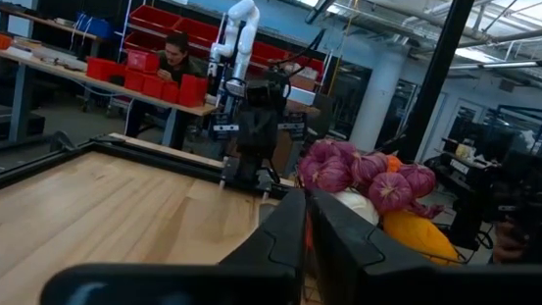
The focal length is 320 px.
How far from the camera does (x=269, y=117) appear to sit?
58.1 centimetres

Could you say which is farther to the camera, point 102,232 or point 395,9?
point 395,9

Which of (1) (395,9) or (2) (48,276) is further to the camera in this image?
(1) (395,9)

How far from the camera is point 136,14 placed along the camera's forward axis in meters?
4.095

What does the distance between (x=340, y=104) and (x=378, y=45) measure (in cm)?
118.3

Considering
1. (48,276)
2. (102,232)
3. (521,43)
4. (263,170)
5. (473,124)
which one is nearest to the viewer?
(48,276)

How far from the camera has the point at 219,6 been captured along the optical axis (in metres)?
4.690

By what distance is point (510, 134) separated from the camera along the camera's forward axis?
5020 millimetres

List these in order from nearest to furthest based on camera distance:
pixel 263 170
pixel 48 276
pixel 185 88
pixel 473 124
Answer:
pixel 48 276 → pixel 263 170 → pixel 185 88 → pixel 473 124

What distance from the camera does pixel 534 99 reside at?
5092 mm

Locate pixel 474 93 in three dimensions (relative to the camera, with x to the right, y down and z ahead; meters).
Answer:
(3.492, -1.007, 5.258)

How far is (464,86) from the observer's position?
5268 mm

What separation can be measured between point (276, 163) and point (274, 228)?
8.537 ft

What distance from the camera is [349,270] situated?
66mm

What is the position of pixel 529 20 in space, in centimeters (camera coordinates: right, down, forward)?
(349.4, -178.7, 409.8)

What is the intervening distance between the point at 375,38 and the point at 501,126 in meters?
2.568

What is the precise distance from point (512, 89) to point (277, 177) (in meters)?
6.054

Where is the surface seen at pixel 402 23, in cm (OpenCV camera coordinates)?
(219.3, -216.0, 517.8)

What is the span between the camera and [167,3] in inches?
170.82

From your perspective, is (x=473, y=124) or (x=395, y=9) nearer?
(x=395, y=9)

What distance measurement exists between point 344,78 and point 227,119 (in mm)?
5050

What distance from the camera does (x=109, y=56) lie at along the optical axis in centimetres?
413.1

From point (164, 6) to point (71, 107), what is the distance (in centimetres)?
180.8
